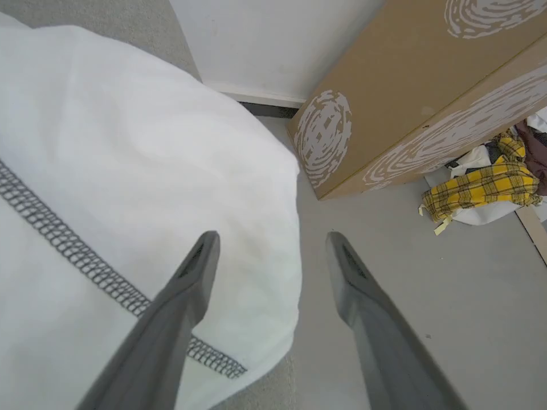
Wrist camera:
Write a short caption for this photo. A gripper hovers over a grey floor beside a large piece of white fabric.
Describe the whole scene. Two dark gripper fingers reach in from the bottom of the view, with white fabric bearing a dark patterned stripe on the left. A brown cardboard item printed with pale swirling patterns stands at the upper right on a grey floor. Beyond it, at the right edge, is a pile of cloth that includes a yellow and black plaid piece.
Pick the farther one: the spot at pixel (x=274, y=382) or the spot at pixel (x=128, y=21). The spot at pixel (x=128, y=21).
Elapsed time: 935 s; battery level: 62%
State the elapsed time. The elapsed time is 935 s.
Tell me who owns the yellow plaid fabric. Can't tell from the photo.
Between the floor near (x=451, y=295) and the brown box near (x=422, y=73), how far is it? Roughly 681 mm.
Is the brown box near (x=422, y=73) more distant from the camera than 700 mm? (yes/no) No.
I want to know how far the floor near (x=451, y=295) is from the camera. Roughly 839 mm.
